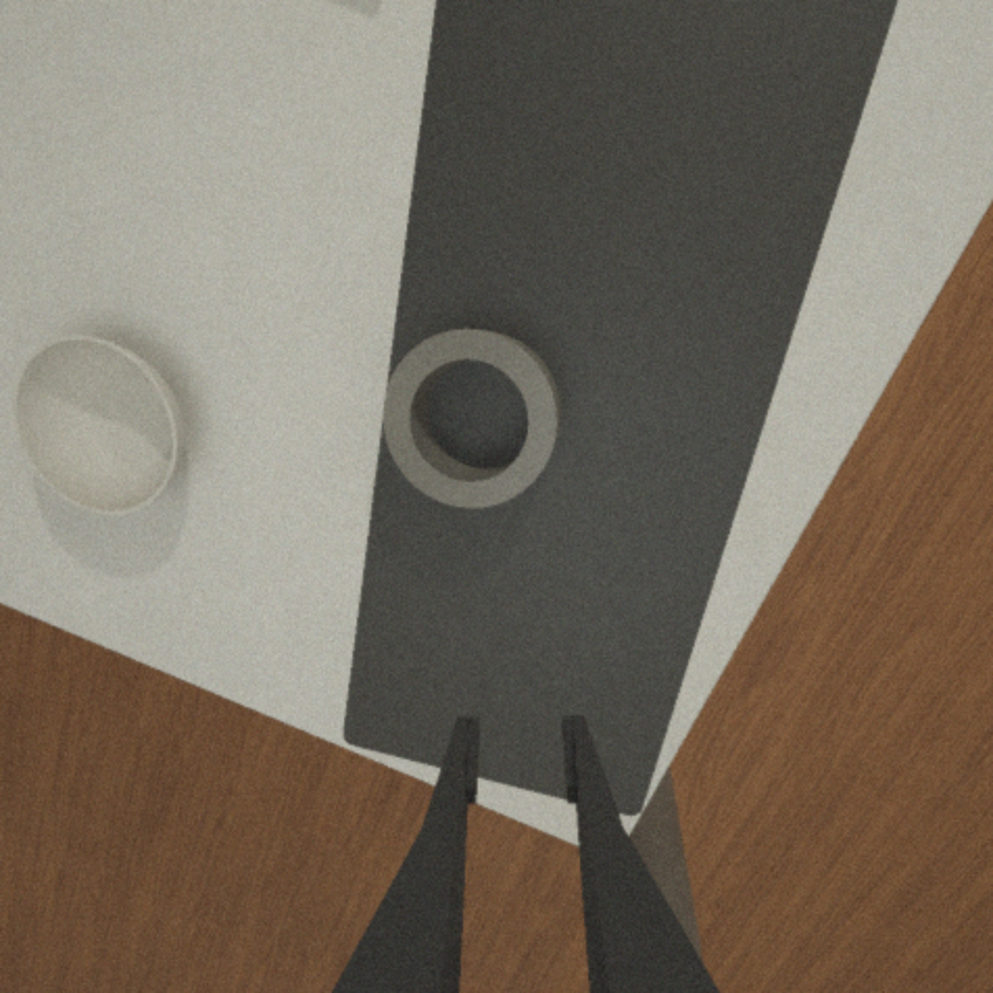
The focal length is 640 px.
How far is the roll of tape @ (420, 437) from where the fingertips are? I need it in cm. 32 cm
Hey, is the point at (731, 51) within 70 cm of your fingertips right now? Yes
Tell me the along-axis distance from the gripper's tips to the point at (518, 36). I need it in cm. 39 cm
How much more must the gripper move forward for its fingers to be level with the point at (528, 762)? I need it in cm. 25 cm
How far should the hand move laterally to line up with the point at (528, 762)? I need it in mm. Right by 14 mm
